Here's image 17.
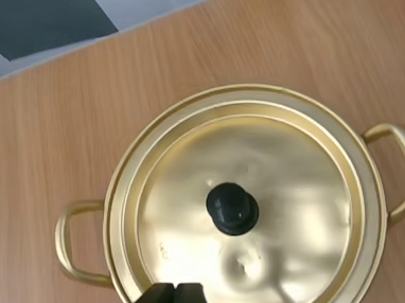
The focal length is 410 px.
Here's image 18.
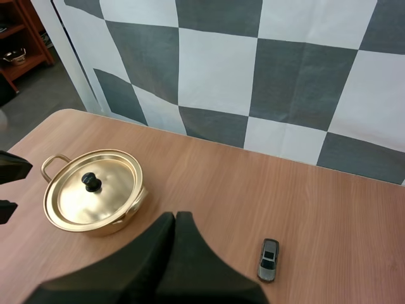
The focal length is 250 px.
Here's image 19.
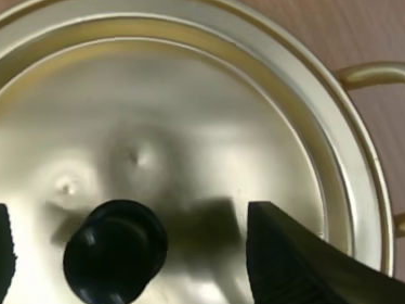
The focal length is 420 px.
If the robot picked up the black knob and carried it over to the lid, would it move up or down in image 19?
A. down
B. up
B.
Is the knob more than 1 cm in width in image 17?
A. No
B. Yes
B.
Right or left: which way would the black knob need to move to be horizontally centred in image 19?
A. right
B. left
A.
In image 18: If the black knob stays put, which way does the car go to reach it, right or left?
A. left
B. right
A.
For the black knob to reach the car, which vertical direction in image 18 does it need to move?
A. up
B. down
B.
